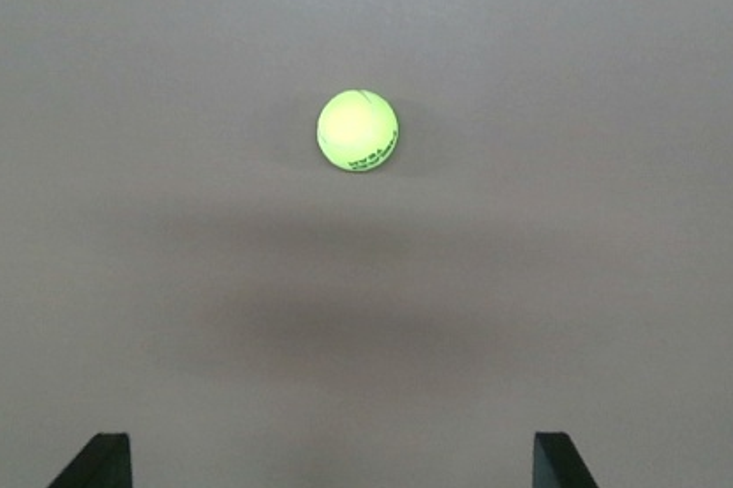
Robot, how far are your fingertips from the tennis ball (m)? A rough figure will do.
It measures 0.39 m.
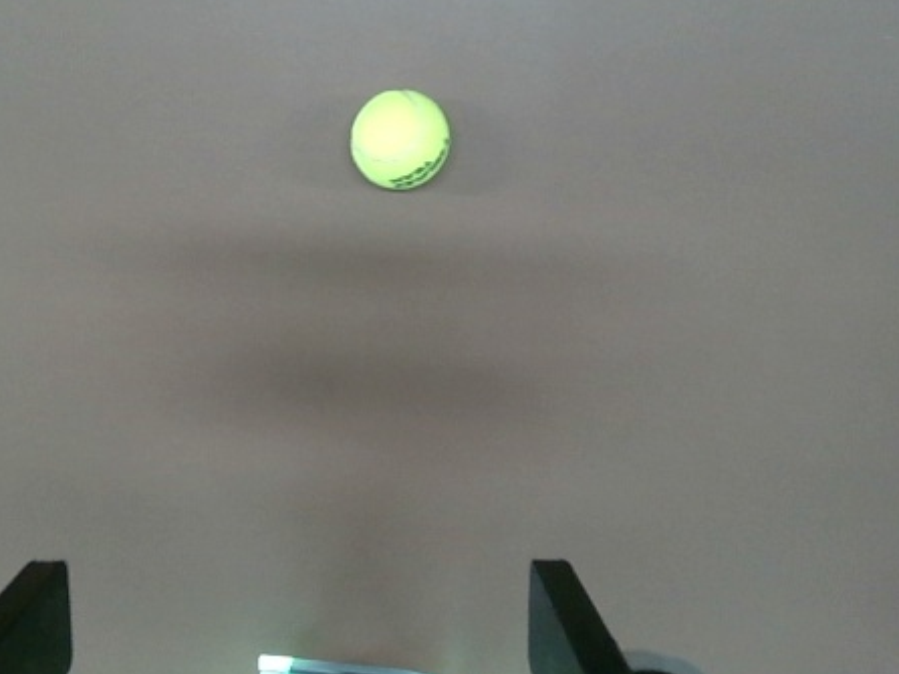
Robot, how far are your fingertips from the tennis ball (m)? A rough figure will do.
It measures 0.37 m.
